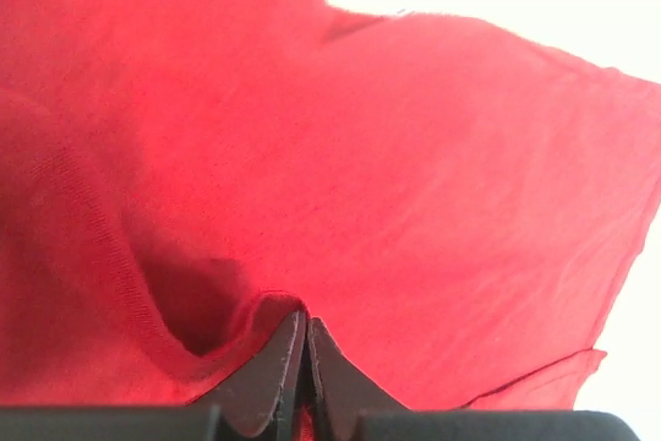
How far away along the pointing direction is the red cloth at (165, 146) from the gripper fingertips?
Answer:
2.7cm.
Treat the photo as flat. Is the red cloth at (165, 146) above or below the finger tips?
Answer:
Above.
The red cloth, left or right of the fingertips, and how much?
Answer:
3.7cm to the left.
